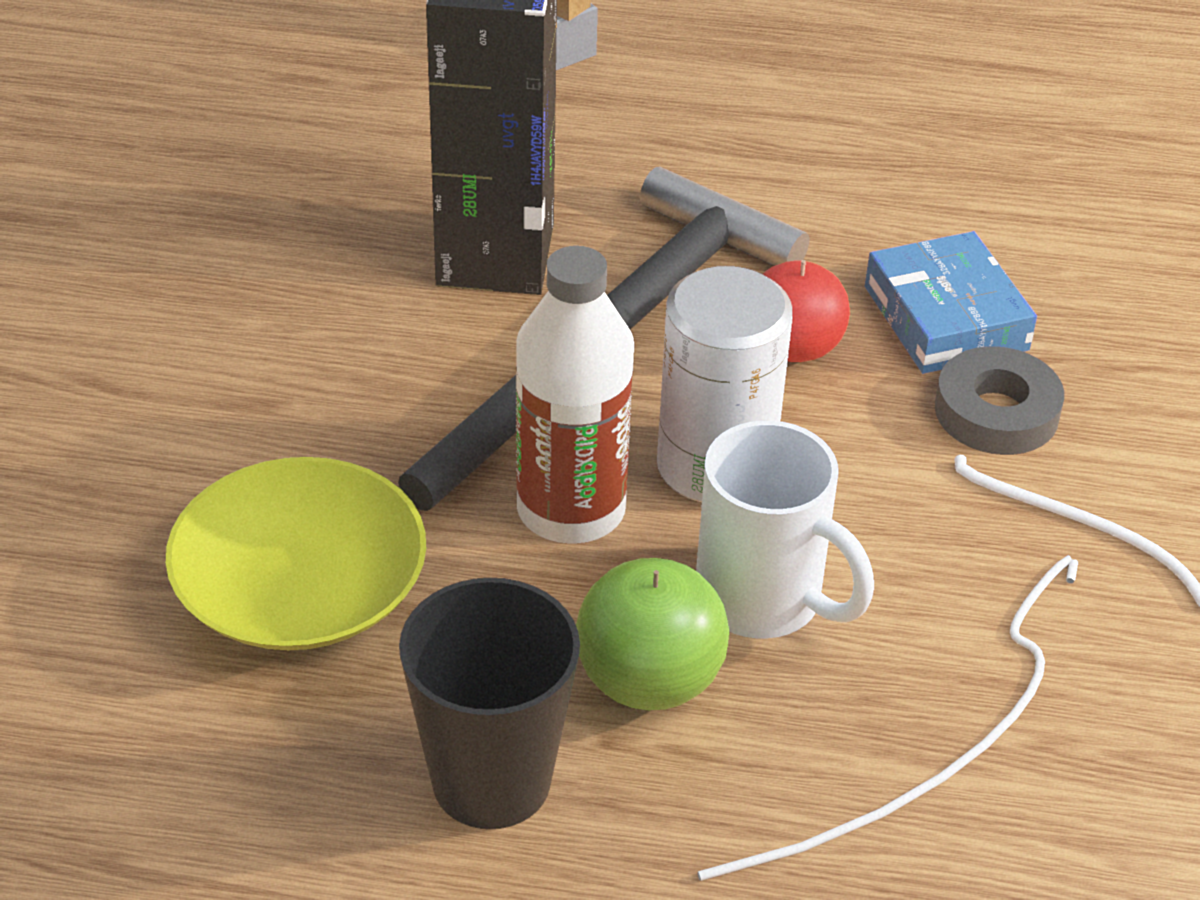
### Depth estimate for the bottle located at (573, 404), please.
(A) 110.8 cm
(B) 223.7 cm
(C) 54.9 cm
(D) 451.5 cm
(A) 110.8 cm

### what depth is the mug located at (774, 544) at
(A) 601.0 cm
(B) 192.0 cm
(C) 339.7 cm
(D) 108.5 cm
(D) 108.5 cm

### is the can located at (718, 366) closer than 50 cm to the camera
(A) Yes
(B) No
(B) No

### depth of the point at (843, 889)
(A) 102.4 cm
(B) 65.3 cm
(A) 102.4 cm

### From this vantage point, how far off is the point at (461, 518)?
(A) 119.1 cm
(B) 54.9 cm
(A) 119.1 cm

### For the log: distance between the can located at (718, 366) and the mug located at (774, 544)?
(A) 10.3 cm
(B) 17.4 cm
(A) 10.3 cm

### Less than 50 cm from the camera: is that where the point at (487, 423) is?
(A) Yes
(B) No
(B) No

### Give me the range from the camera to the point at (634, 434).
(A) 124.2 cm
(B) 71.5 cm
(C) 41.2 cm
(A) 124.2 cm

